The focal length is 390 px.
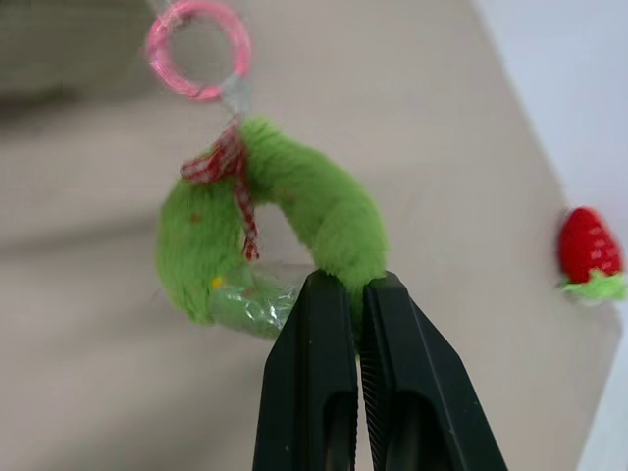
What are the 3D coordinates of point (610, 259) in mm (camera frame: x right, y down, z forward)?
(350, 25, 450)

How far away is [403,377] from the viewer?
62 mm

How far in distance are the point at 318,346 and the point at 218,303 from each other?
0.170ft

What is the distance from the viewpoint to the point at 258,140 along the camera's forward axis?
0.360ft

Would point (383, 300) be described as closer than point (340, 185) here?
Yes

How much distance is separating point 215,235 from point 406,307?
2.43 inches

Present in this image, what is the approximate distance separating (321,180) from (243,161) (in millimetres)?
25

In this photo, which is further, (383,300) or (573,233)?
(573,233)

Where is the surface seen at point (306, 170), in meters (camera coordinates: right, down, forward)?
(-0.001, -0.018, 0.103)

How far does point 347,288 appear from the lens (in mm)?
82

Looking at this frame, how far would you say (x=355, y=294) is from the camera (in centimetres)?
8.2

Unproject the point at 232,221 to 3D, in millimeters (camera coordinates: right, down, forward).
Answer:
(-23, -5, 116)

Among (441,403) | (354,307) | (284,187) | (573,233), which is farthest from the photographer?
(573,233)

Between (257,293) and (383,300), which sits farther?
(257,293)

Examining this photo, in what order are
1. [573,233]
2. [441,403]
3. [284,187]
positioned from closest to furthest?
[441,403] → [284,187] → [573,233]

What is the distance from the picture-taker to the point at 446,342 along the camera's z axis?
0.070 meters

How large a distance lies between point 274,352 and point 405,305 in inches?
1.05

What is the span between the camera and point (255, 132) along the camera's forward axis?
0.111m

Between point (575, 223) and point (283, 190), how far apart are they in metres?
0.489

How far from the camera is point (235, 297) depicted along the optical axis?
108mm

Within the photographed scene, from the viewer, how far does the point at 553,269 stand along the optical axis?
42.5 cm

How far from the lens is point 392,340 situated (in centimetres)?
6.8
